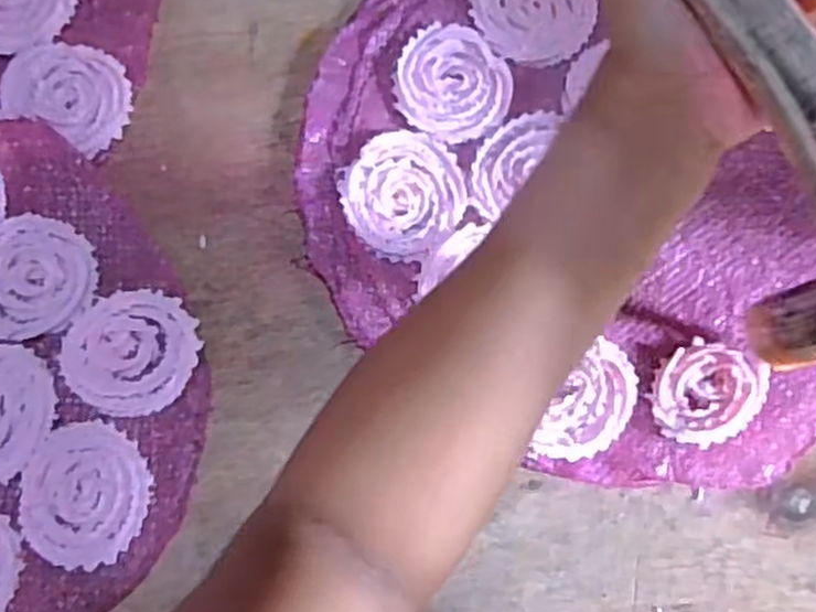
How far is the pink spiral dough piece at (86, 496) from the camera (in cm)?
45.2
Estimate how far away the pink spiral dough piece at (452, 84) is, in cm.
50.1
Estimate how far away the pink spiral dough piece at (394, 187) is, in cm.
48.1
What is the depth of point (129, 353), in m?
0.467
